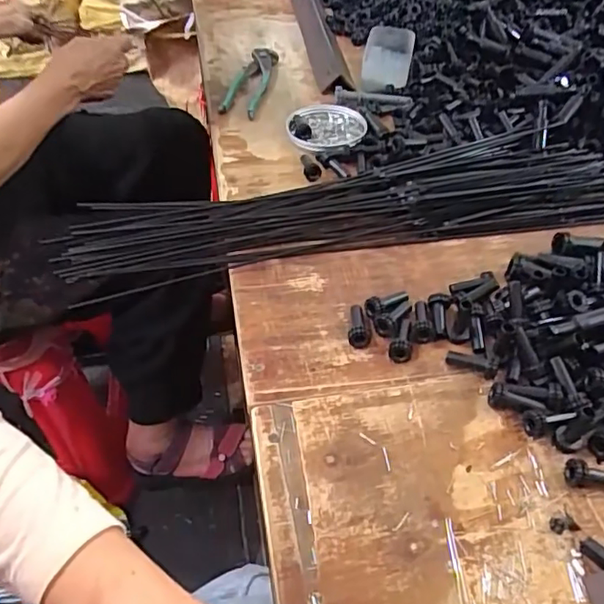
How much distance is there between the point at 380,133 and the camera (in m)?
0.630

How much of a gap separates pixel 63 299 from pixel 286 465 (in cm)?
50.9

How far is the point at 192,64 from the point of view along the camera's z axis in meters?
1.152

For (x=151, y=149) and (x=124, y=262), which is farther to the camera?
(x=151, y=149)

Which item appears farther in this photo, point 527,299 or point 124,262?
point 124,262

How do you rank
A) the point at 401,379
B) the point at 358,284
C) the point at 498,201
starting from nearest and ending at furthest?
the point at 401,379 < the point at 358,284 < the point at 498,201

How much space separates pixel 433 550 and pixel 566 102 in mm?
522

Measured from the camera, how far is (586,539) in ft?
1.142

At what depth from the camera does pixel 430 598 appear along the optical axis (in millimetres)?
330

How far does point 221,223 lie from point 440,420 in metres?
0.266

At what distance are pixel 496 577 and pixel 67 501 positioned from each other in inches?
10.04

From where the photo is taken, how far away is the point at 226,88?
28.58 inches

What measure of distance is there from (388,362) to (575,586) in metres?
0.185

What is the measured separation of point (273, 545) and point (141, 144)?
69.8 cm

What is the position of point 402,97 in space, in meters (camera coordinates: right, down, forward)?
(0.123, -0.250, 0.698)

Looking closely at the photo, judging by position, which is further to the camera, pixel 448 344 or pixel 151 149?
pixel 151 149

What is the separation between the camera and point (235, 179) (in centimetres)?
59.8

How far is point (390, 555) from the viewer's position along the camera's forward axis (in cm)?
34.6

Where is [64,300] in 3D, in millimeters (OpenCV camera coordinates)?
(-314, -2, 777)

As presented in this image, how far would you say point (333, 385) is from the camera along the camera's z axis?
426 mm

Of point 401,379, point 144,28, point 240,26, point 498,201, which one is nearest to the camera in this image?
point 401,379

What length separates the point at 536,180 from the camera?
57.2cm

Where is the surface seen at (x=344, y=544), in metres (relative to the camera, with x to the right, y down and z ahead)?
(0.026, 0.146, 0.349)
